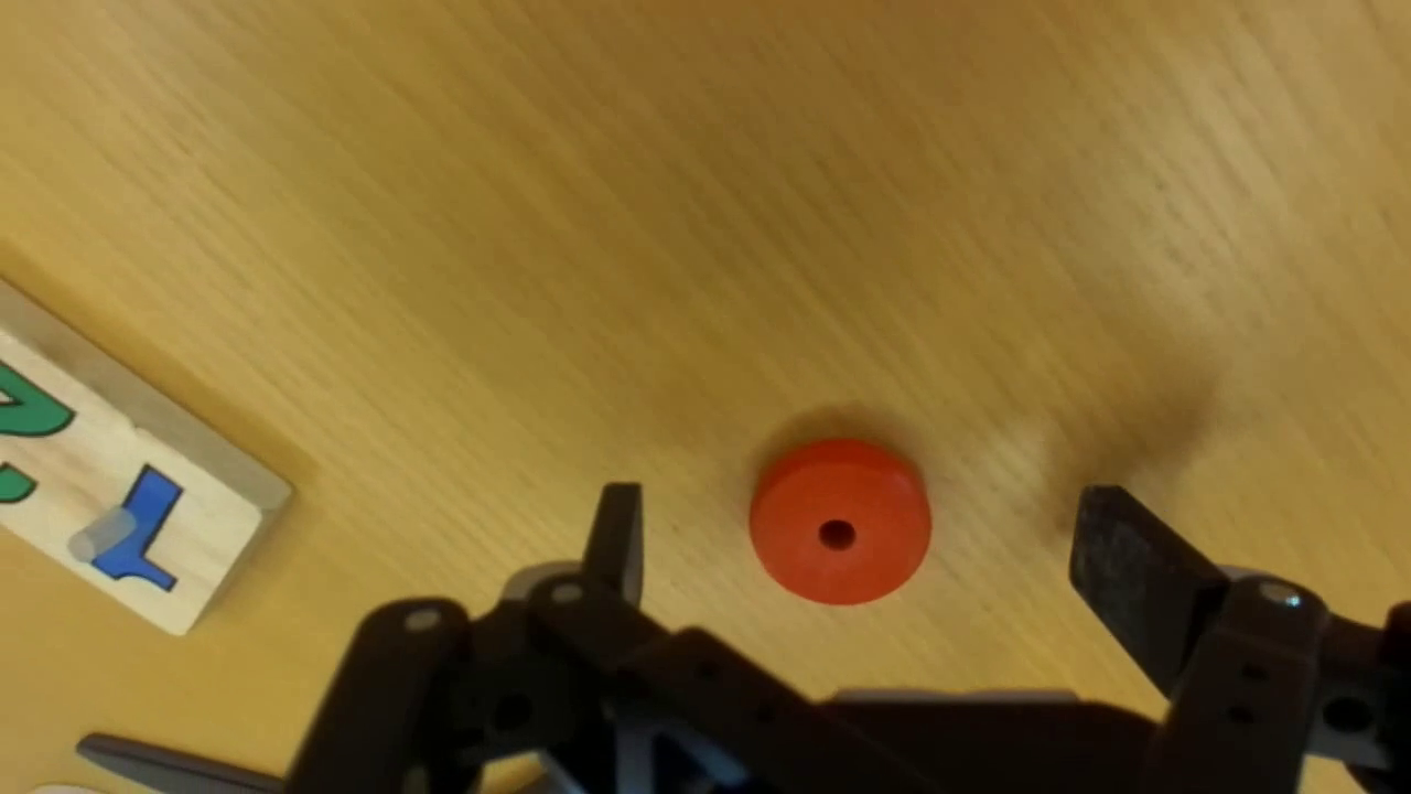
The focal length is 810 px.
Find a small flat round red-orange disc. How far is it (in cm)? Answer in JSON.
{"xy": [841, 506], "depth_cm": 16.3}
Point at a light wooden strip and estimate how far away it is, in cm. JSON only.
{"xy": [104, 463], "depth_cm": 18.3}
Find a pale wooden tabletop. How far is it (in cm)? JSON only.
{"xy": [684, 243], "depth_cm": 15.4}
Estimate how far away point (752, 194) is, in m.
0.148
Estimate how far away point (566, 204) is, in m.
0.154
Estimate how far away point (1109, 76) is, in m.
0.132
